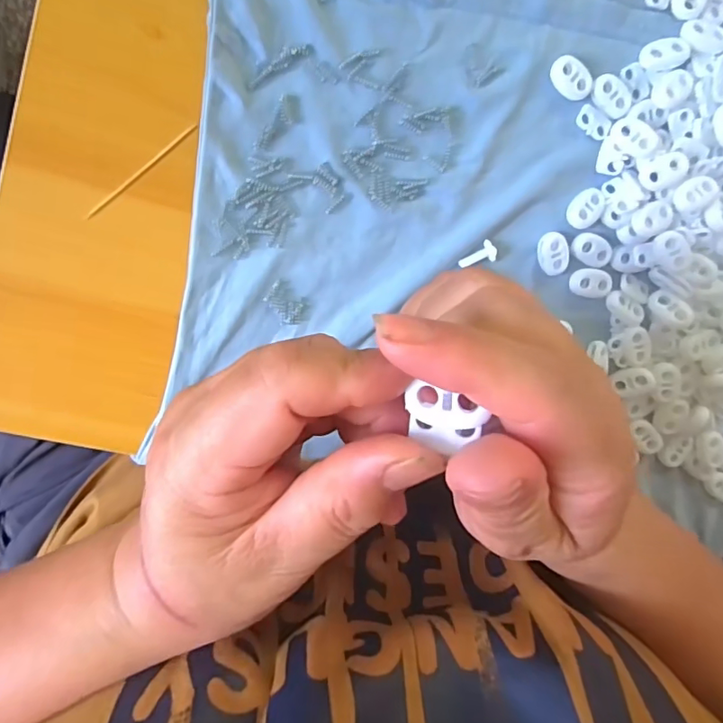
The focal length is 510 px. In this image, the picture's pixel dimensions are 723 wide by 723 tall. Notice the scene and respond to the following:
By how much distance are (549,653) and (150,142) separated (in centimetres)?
24.5

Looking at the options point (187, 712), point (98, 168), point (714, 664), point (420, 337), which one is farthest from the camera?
point (714, 664)

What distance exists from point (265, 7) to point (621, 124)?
175 mm

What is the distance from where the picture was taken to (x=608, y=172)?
0.799 ft

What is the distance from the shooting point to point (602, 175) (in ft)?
0.802

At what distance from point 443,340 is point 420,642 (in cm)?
13.0

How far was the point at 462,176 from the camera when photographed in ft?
0.764

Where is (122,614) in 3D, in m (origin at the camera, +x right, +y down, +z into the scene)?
(-0.078, 0.078, 0.179)

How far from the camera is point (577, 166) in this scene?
0.795 ft

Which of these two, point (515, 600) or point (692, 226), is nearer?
point (515, 600)

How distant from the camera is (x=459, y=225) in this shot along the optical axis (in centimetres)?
24.1

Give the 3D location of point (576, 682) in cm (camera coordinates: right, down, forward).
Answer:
(6.8, 9.9, 18.8)

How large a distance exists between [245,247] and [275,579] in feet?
0.444

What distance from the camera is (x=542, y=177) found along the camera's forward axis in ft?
0.787

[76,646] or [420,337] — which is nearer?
[420,337]

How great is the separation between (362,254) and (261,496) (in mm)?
129

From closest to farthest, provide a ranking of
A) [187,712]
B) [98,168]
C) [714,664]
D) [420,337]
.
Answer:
[420,337]
[187,712]
[98,168]
[714,664]

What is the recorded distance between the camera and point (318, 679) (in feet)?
0.597

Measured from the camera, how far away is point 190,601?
155 mm

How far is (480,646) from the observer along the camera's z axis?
0.662 ft

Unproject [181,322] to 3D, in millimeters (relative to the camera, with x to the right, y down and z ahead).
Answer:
(-82, -21, 230)

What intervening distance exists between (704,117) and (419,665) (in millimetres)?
270
